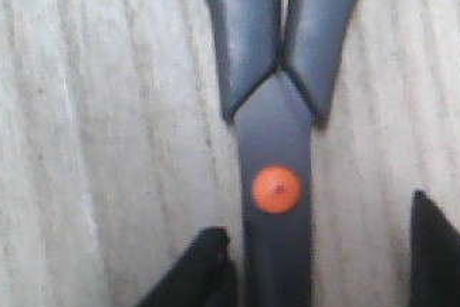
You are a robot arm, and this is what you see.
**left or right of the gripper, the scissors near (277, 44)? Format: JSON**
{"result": "left"}

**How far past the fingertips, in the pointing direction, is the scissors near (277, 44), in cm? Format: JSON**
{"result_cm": 4.8}

